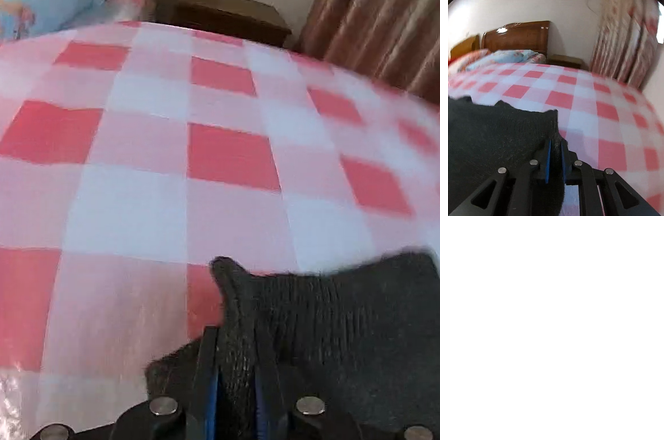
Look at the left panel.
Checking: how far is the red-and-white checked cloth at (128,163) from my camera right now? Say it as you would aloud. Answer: one hundred eighty-eight millimetres
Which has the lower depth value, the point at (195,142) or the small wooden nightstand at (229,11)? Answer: the point at (195,142)
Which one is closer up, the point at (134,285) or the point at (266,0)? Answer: the point at (134,285)
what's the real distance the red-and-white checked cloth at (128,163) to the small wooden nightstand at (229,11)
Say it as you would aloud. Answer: one thousand two hundred eighteen millimetres
